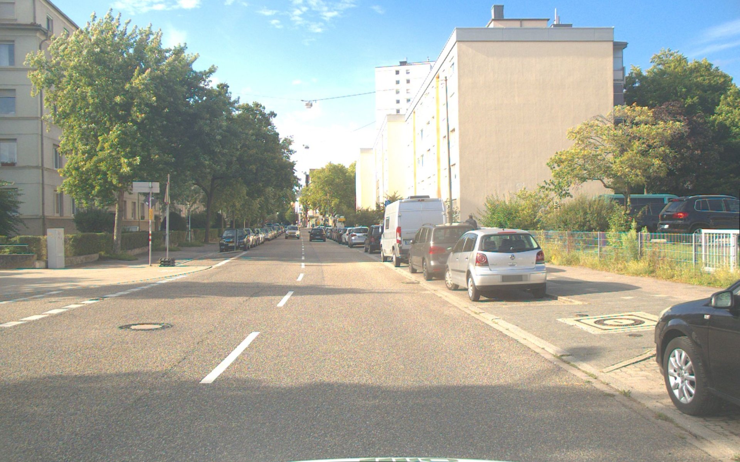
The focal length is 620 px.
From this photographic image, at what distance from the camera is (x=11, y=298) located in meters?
14.0

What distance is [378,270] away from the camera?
22.7 metres

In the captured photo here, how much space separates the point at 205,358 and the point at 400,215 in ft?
55.1

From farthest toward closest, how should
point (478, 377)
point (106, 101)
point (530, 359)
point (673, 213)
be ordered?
point (106, 101)
point (673, 213)
point (530, 359)
point (478, 377)

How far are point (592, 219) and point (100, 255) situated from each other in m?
22.2

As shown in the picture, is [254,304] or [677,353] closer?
[677,353]

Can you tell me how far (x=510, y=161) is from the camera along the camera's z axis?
4879 centimetres

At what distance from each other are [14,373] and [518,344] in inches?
235

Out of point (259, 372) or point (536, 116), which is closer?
point (259, 372)

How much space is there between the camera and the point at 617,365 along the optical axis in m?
6.95

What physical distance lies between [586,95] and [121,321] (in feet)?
150

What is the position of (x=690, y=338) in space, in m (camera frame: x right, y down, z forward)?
(2.71, 0.91, 5.36)

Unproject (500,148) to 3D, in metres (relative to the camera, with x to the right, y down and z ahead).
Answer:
(9.79, -5.86, 48.78)

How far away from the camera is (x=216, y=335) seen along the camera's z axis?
8.65m

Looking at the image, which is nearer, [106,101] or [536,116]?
[106,101]

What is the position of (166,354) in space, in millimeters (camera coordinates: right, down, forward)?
(-2495, 1449, 7408)

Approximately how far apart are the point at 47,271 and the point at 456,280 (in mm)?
15194

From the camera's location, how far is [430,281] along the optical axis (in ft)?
59.5

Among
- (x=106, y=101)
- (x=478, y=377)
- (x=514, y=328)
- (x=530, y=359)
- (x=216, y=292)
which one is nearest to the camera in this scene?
(x=478, y=377)

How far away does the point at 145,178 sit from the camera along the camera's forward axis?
28.1 m

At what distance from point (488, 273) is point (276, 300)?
4385 millimetres

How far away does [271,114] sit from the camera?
2307 inches

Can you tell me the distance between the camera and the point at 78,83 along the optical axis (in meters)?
27.3
